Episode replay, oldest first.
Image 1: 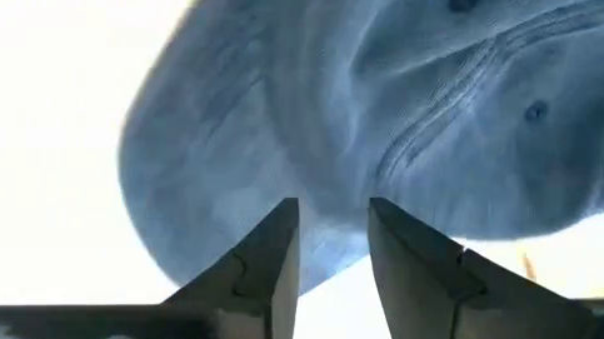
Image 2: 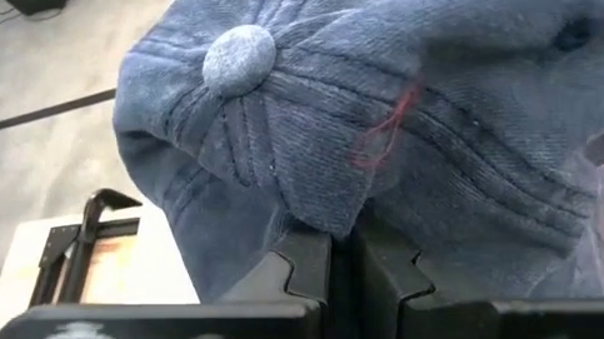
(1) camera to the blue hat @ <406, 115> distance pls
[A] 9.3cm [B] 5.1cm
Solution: A
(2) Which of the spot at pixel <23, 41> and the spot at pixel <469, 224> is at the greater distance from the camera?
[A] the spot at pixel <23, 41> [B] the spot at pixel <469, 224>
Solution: A
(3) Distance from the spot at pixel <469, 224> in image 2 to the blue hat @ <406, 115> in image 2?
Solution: 3.1cm
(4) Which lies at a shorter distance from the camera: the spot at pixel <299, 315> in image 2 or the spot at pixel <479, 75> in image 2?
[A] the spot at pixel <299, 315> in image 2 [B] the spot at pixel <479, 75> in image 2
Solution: A
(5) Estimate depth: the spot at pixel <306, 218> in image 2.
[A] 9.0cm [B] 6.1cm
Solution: A
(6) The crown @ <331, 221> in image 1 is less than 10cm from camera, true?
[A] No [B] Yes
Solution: A
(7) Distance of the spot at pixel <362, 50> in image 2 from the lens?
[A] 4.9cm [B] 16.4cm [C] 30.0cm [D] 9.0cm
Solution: D
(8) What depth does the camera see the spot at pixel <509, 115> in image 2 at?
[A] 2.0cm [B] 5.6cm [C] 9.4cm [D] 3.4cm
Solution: C
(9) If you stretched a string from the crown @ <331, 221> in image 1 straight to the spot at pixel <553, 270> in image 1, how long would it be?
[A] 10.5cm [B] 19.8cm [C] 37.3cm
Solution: B
